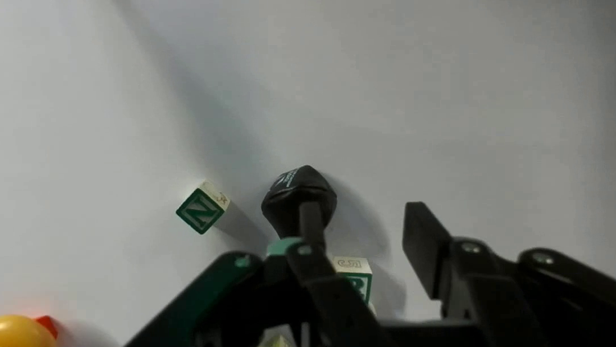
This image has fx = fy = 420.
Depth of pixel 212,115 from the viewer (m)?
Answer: 0.343 m.
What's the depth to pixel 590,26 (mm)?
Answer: 340 mm.
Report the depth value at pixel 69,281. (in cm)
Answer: 37.4 cm.
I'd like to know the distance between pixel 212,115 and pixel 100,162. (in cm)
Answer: 10.5 cm.
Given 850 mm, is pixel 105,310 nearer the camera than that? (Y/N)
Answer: Y.
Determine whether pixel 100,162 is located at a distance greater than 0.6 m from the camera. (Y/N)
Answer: N.
